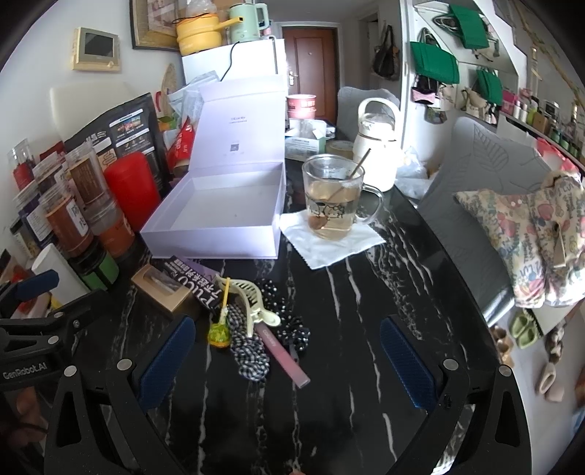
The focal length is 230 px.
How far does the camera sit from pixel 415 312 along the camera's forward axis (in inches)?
9.56

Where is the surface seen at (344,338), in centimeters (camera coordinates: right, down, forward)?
(6.3, 10.0, 23.2)

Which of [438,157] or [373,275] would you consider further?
[438,157]

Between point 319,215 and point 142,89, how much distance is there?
876 millimetres

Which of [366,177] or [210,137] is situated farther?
[210,137]

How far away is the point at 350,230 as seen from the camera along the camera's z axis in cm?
34.0

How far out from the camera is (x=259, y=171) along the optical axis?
46.2 cm

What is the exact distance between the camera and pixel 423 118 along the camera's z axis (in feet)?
5.030

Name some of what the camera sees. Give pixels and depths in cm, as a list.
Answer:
- white napkin (328, 245): 33.7 cm
- hair clip (252, 300): 24.1 cm
- gingham scrunchie (249, 351): 20.0 cm
- lollipop (219, 334): 22.1 cm
- pink tube (283, 353): 21.2 cm
- black dotted scrunchie (293, 329): 22.3 cm

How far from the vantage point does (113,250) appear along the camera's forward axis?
0.322m

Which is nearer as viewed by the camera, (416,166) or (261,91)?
(261,91)

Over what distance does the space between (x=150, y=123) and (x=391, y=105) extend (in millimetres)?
517

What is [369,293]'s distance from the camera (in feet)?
0.889

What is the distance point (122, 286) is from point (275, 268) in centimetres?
26.5

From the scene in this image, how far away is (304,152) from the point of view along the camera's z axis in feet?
1.843

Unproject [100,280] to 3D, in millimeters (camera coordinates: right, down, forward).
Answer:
(-310, 51, 275)

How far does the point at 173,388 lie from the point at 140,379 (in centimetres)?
18.9

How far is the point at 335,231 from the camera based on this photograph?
0.327 metres
